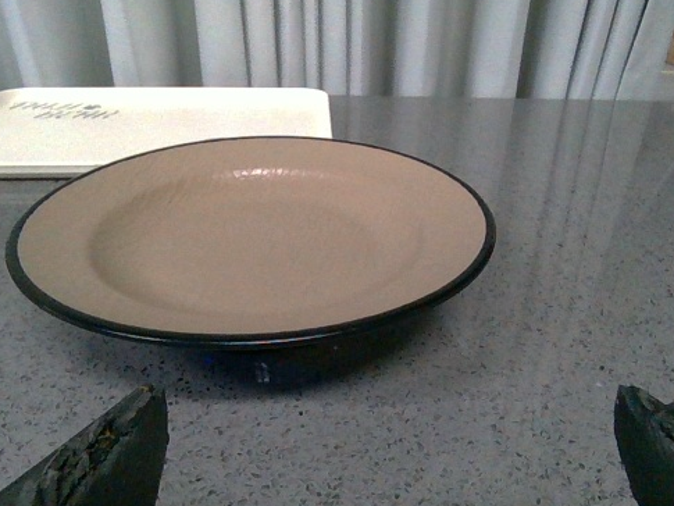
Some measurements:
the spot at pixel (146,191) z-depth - 31.0 centimetres.
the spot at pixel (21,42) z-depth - 68.2 centimetres.
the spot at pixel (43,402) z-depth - 21.6 centimetres.
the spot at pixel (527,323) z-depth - 26.9 centimetres.
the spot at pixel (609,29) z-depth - 65.9 centimetres.
